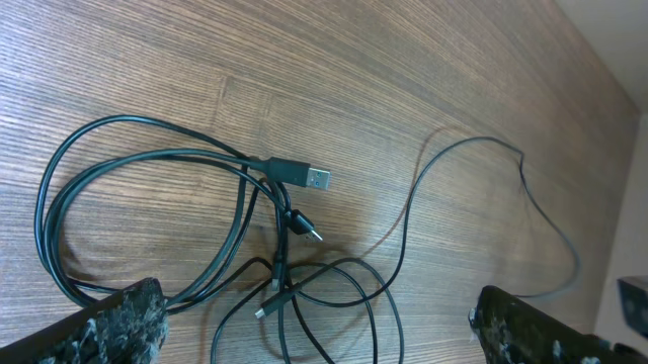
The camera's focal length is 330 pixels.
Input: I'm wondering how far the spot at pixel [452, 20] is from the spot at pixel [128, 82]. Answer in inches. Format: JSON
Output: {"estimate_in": 12.9}
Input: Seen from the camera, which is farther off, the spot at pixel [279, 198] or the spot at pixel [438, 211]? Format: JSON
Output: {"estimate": "spot at pixel [438, 211]"}
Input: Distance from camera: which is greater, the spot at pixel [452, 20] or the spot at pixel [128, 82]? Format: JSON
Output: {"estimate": "spot at pixel [452, 20]"}
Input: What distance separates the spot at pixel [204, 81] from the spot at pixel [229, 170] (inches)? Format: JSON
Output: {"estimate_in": 2.5}
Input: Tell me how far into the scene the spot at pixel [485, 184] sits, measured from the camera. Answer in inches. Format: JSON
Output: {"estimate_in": 17.0}
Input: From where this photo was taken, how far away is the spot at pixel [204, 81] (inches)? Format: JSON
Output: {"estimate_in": 8.9}
